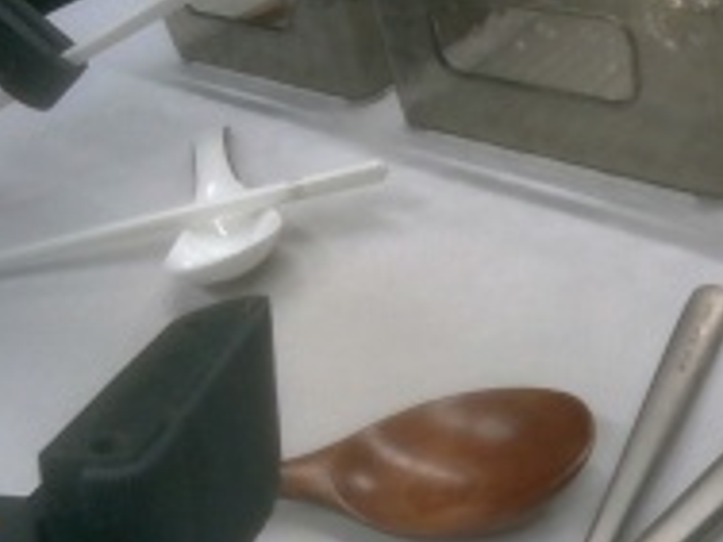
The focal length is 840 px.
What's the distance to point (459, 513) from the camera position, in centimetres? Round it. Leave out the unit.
19

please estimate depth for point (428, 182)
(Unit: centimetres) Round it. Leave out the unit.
32

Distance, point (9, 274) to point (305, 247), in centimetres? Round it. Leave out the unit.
12

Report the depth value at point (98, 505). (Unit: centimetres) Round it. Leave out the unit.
7

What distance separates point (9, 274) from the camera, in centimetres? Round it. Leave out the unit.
34

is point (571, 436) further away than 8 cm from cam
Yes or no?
Yes

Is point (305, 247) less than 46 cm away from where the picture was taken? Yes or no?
Yes

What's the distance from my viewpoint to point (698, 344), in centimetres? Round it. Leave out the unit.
22

